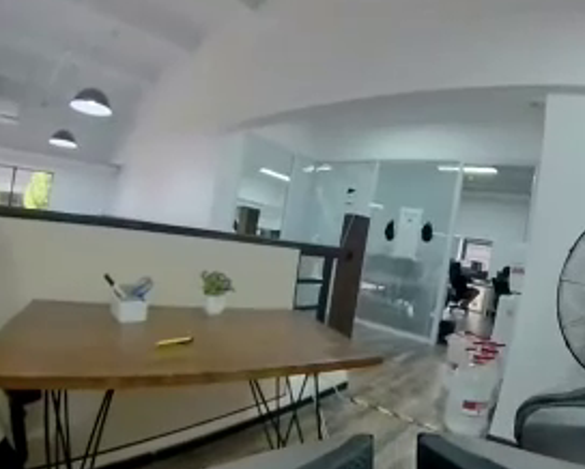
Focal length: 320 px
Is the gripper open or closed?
It looks open
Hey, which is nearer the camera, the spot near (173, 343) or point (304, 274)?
The spot near (173, 343).
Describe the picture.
An office with a wooden table holding a small potted plant, a white holder and a yellow object, with glass-walled rooms behind it and large clear bottles on the floor to the right.
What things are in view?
Table, potted plant, white holder, yellow object, pendant lamps, glass partitions, large clear bottles, fan
